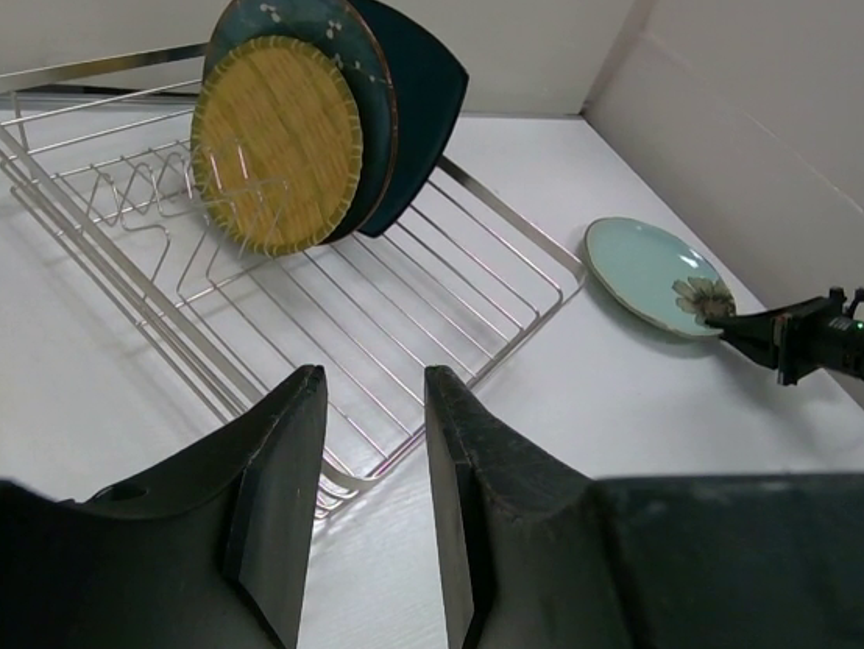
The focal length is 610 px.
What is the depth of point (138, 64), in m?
0.518
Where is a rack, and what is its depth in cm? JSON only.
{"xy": [462, 280], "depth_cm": 63.0}
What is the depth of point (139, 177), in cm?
57.5
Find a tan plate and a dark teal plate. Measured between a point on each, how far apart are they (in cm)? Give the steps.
Tan plate: pixel (275, 131), depth ≈ 50.0 cm
Dark teal plate: pixel (428, 74), depth ≈ 50.4 cm
Difference in the image plane ≈ 13.5 cm
Depth difference = 50.4 - 50.0 = 0.4 cm
Distance = √(difference in the image plane² + depth difference²) = √(13.5² + 0.4²) = 13.5 cm
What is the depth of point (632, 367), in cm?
63.0
